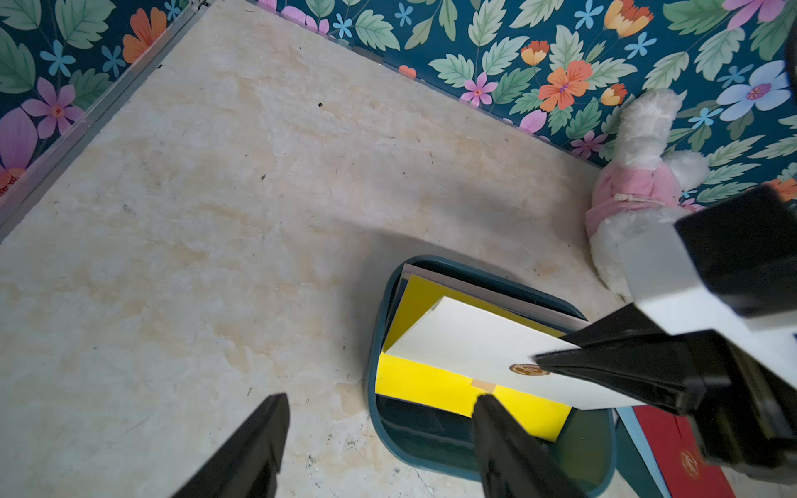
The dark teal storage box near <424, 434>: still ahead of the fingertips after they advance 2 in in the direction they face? Yes
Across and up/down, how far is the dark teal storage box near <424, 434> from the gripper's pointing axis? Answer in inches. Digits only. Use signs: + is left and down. -1.5, 7.0
